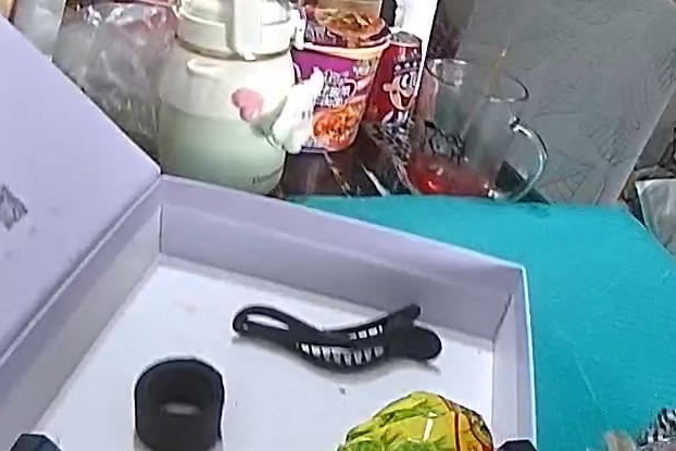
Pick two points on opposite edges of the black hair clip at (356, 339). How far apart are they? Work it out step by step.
Physical span ≈ 10.8 cm
Edge pixels: (241, 339), (439, 339)
Span in the image = 439 - 241 = 198 px
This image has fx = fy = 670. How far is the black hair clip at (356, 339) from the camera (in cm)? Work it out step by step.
Depth = focal length · physical span / span in the image = 670 · 10.8 / 198 = 36.5 cm
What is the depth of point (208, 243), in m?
0.40
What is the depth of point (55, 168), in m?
0.33
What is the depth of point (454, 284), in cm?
37.4
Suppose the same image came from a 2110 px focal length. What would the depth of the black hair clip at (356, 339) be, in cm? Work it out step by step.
Depth = focal length · physical span / span in the image = 2110 · 10.8 / 198 = 115.1 cm
